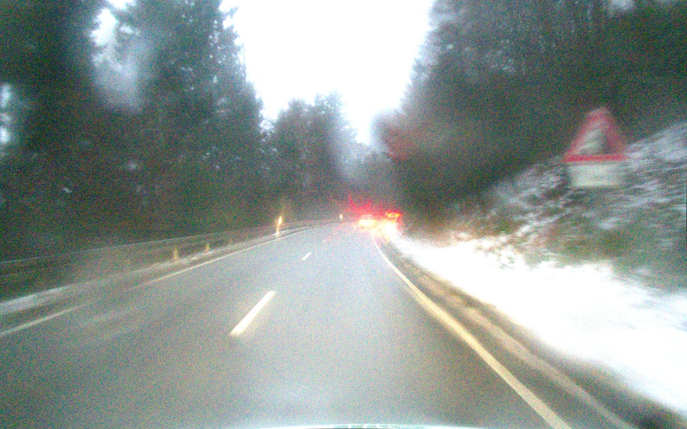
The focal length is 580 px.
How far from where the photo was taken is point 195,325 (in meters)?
7.91

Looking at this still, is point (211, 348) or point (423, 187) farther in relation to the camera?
point (423, 187)

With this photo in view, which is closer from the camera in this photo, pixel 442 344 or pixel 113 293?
pixel 442 344

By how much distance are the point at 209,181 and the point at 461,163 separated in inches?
747

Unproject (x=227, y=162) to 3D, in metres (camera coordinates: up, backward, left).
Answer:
(4.49, -56.52, 11.91)

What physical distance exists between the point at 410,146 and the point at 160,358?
141 ft

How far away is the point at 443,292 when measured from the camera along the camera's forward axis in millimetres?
12110

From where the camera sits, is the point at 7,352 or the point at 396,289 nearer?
the point at 7,352

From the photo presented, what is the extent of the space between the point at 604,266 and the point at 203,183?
35318mm

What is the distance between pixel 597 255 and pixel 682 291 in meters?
3.92

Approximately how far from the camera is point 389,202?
137 ft

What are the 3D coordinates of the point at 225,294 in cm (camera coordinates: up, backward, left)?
(-153, -1110, 238)

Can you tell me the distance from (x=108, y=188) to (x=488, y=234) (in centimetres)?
1471

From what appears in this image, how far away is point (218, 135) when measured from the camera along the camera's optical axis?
60562mm

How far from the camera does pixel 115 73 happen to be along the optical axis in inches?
1016

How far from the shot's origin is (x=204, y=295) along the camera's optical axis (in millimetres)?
10950

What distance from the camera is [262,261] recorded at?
19.4 m

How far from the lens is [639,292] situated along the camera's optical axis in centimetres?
997

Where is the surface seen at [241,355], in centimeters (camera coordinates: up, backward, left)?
(-155, -649, 121)

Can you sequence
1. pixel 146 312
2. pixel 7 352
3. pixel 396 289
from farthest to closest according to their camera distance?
pixel 396 289
pixel 146 312
pixel 7 352

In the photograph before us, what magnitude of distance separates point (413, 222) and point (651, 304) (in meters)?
41.9

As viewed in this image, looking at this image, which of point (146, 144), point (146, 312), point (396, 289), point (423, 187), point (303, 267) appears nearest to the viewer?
point (146, 312)

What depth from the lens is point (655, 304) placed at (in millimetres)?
9149
